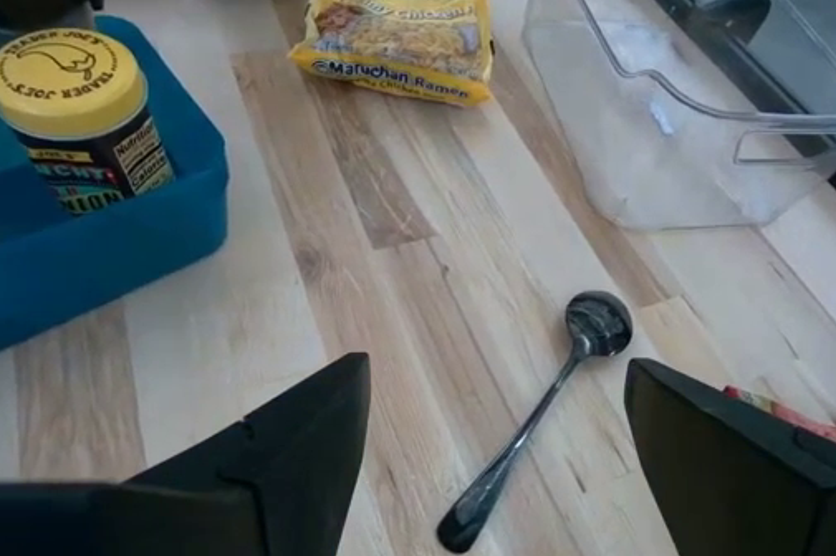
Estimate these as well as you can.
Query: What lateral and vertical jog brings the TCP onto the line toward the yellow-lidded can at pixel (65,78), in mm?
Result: 150 left, 59 up
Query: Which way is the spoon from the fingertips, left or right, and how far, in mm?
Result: 72 right
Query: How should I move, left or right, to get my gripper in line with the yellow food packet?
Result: left
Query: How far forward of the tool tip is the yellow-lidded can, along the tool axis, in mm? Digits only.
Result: 111
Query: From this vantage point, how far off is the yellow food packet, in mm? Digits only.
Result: 350
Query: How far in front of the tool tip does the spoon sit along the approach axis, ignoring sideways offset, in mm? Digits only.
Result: 178
